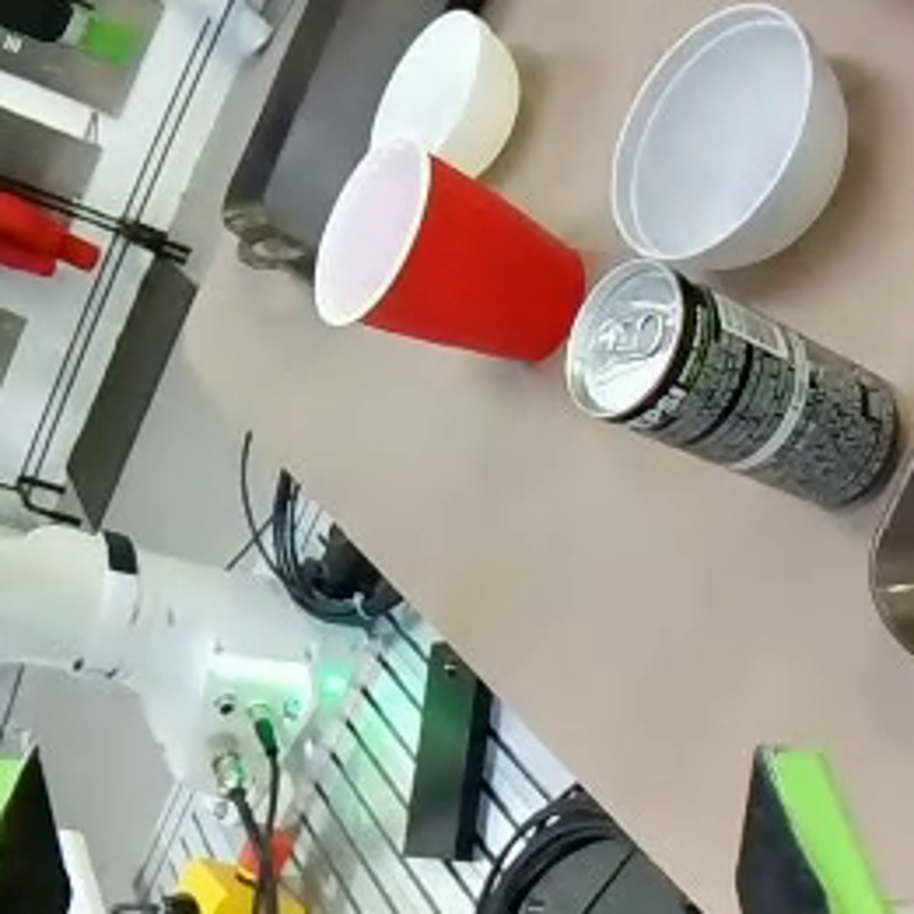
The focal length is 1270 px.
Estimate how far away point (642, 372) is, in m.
0.374
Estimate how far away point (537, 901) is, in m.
0.697
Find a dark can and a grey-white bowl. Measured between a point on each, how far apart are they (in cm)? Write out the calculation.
Dark can: pixel (733, 386), depth: about 37.8 cm
Grey-white bowl: pixel (733, 127), depth: about 52.8 cm
Difference across the image: about 12.6 cm
Depth difference = 52.8 - 37.8 = 15.0 cm
Total distance = sqrt(difference across the image^2 + depth difference^2) = sqrt(12.6^2 + 15.0^2) = 19.6 cm
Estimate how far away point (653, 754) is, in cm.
47.8
